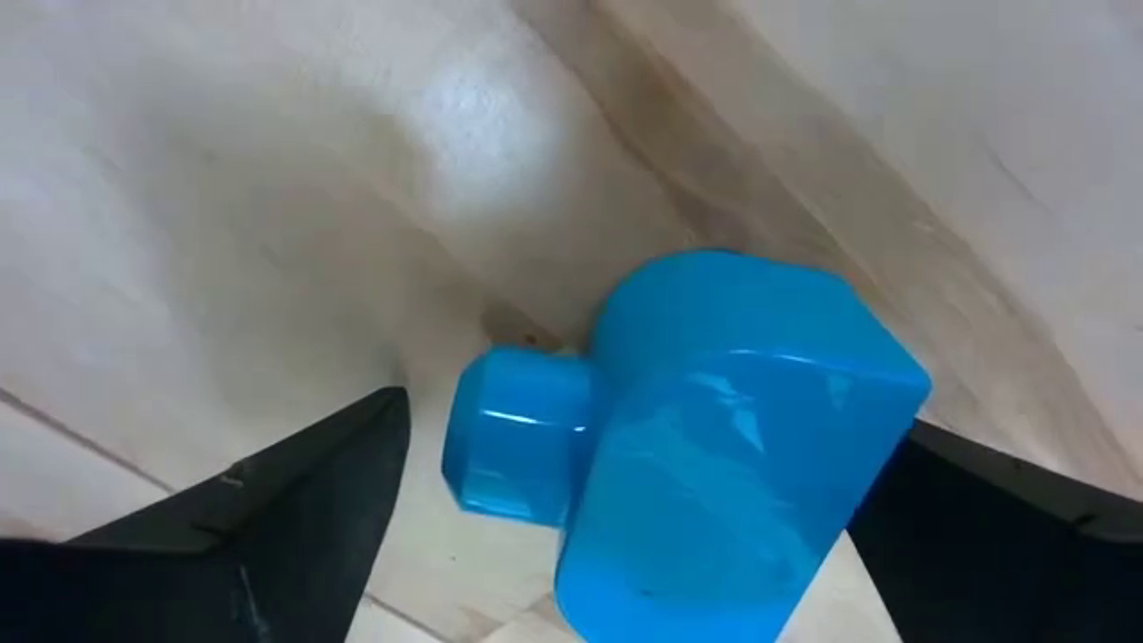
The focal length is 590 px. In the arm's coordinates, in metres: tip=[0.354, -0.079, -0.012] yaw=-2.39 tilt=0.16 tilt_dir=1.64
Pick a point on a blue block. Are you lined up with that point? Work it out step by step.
Blue block: pixel (692, 445)
Going straight down, the gripper lands at: (624, 415)
Error right in the picture ≈ 0.008 m
Error up in the picture ≈ 0.019 m (as if seen from straight overhead; perspective puts the point's pixel below the landing spot)
Picture right, in the arm's axes = (cos(yaw), sin(yaw)) = (cos(-2.39), sin(-2.39)) = (-0.731, -0.683)
Picture up, in the arm's axes = (-sin(yaw), cos(yaw)) = (0.683, -0.731)
Move = error right × picture right + error up × picture up = 0.008 × (-0.731, -0.683) + 0.019 × (0.683, -0.731) = (0.007, -0.019) m
Target = tip + move = (0.354, -0.079) + (0.007, -0.019) = (0.361, -0.098) m
Distance to move = √(0.007² + (-0.019)²) = 0.02025 m
Lined up (within 0.02 m)? 0.02025 ≥ 0.02, so no
